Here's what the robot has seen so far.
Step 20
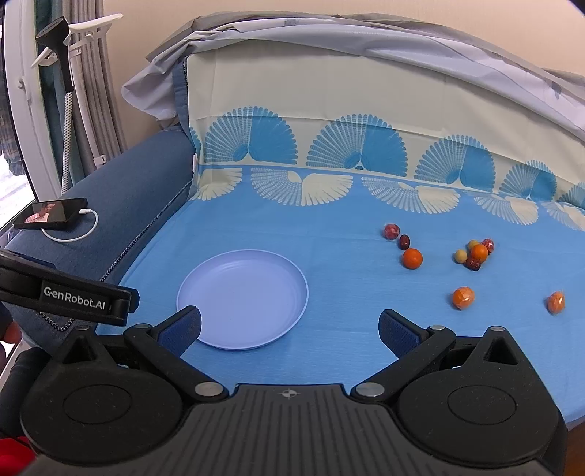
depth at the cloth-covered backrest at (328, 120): 0.662 m
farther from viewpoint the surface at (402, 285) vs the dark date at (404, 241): The dark date at (404, 241)
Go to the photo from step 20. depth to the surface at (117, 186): 0.464 m
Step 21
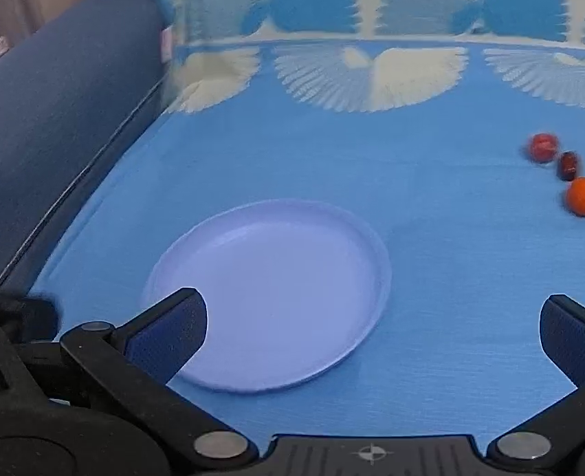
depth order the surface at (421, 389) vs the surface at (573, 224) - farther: The surface at (573, 224)
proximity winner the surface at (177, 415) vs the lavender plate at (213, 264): The surface at (177, 415)
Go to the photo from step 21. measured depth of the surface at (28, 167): 0.474 m
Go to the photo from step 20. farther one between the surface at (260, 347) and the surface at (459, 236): The surface at (459, 236)
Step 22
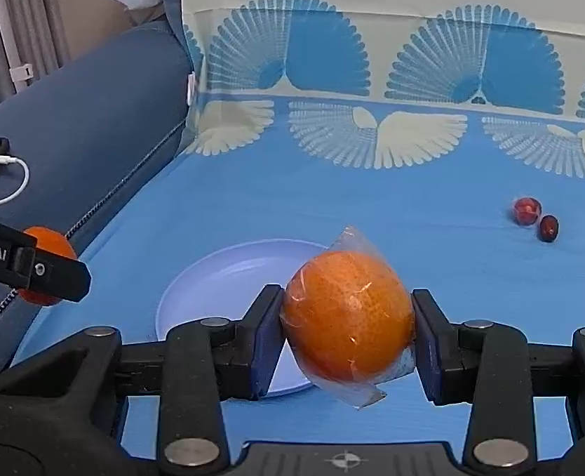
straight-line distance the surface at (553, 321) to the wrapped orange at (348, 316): 0.396 m
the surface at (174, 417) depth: 0.070 m
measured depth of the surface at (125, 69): 0.718 m
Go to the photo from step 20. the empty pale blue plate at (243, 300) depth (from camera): 0.411 m
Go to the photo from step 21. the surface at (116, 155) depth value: 0.617 m
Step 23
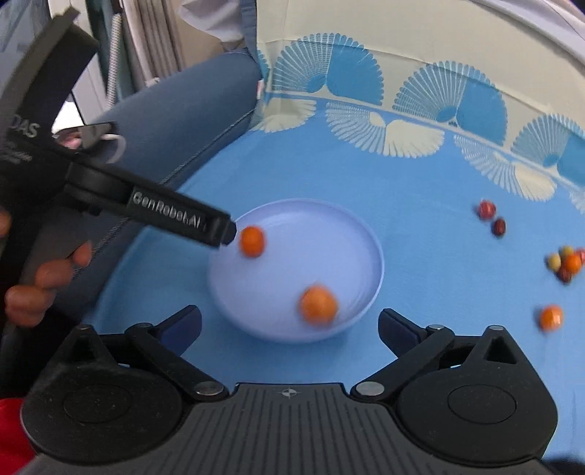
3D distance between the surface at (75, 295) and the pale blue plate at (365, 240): 0.377 m
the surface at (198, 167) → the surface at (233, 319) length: 0.310 m
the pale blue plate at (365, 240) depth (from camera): 0.328 m
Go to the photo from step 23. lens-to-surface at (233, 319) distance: 0.276 m
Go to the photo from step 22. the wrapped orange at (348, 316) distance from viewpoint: 0.120 m
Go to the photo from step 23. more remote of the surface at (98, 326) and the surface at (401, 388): The surface at (98, 326)
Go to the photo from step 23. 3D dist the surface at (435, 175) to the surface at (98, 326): 0.569 m
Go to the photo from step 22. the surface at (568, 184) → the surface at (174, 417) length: 0.656 m
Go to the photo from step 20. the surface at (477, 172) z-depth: 0.648 m
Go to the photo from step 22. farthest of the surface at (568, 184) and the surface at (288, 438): The surface at (568, 184)
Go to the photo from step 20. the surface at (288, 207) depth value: 0.635 m
